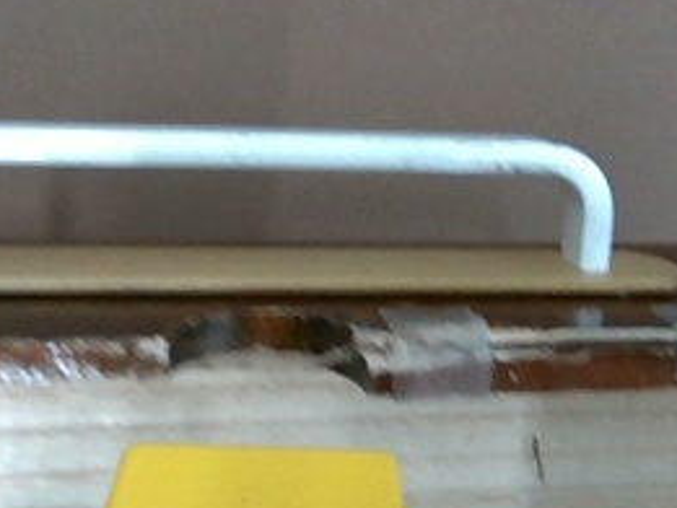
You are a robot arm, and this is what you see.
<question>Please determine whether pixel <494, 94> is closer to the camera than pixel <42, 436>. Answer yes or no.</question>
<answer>No.</answer>
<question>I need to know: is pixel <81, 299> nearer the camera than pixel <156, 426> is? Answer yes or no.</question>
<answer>Yes.</answer>
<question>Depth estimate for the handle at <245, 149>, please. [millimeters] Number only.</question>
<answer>218</answer>
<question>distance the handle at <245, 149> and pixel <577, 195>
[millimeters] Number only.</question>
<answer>79</answer>
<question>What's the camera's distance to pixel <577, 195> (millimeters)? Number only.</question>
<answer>237</answer>
